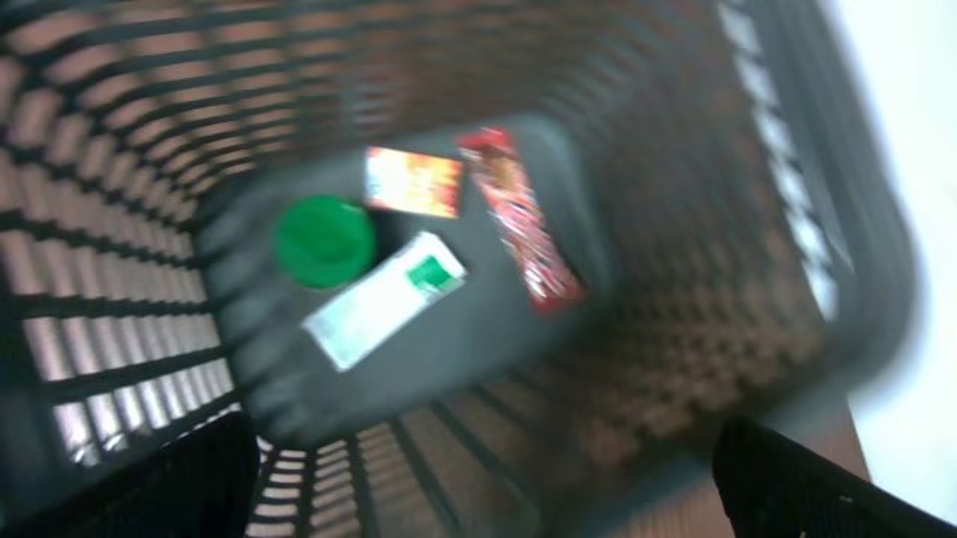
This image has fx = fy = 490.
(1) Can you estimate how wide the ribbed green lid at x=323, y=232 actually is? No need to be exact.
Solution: 7cm
